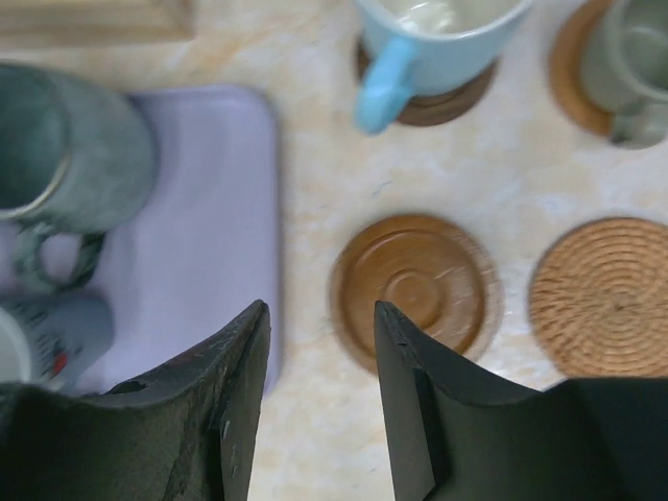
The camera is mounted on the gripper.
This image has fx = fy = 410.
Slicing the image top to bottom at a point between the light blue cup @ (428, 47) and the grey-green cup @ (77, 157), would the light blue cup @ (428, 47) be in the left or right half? right
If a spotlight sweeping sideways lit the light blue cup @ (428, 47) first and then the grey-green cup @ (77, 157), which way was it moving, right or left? left
